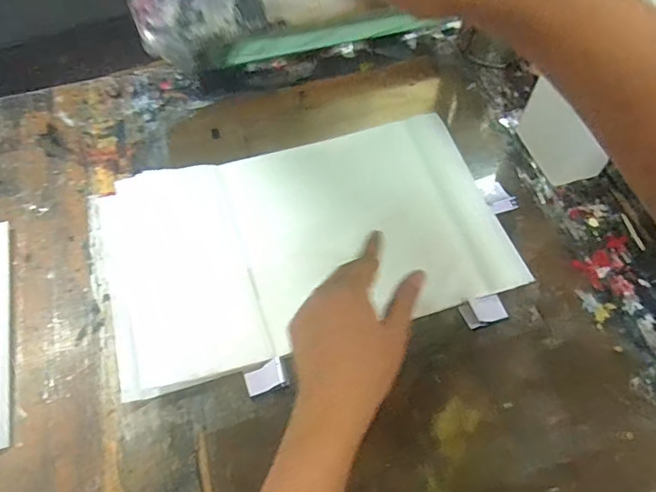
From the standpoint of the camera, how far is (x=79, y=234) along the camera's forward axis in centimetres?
55.3

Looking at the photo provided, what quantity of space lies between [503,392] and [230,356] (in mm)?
276

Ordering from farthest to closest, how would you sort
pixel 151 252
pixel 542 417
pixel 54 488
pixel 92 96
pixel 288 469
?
pixel 92 96
pixel 151 252
pixel 542 417
pixel 54 488
pixel 288 469

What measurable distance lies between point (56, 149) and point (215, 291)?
29.8 centimetres

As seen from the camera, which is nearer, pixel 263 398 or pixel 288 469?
pixel 288 469

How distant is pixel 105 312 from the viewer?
50.5 cm

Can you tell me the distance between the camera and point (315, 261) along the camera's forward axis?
0.52 meters

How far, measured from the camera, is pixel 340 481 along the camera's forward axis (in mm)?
330

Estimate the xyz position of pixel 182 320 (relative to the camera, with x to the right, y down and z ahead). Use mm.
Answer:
(-143, 73, 484)

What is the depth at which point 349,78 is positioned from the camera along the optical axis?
67.6cm

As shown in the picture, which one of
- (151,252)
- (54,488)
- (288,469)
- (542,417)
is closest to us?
(288,469)

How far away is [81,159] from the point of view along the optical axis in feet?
2.00

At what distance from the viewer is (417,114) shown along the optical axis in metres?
0.64

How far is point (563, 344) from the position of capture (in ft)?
1.60

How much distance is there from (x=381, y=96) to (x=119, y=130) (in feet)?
1.12

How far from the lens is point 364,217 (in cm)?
54.3

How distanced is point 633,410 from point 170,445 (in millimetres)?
418

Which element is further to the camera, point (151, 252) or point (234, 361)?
point (151, 252)

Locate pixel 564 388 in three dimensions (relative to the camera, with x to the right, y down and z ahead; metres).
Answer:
(0.220, 0.133, 0.469)

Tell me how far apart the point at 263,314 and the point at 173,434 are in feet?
0.45

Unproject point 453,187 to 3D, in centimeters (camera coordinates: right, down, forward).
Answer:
(14.2, -6.7, 57.2)

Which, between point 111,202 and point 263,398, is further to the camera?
point 111,202

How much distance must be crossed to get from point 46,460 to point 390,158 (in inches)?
17.99
